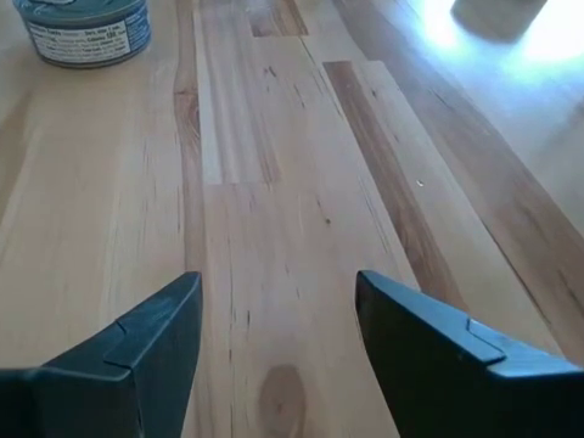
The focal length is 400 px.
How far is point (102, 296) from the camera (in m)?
0.159
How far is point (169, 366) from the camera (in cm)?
7.6
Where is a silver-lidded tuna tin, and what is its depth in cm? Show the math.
Pixel: (89, 34)
Edges: (29, 34), (150, 34)
Size in pixels = 150 − 29 = 121 px
Physical size ≈ 7.7 cm
Depth = focal length × physical size ÷ size in pixels = 400 × 7.7 ÷ 121 = 25.5 cm
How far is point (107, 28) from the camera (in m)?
0.252
